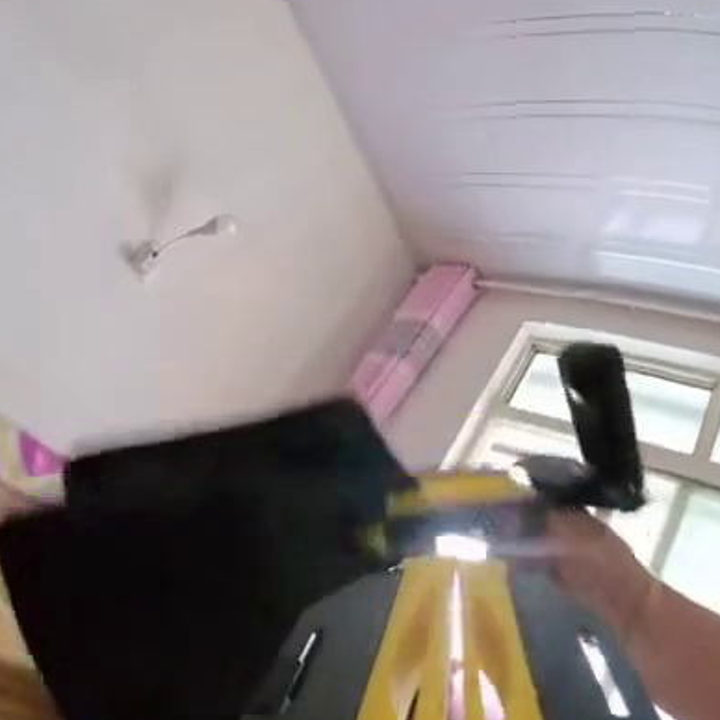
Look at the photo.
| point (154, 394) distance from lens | 2.45 m |
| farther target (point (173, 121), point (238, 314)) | Point (238, 314) |
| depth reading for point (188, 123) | 2.43 m |
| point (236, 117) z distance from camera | 2.61 m |
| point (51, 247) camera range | 2.04 m |
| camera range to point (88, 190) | 2.13 m |
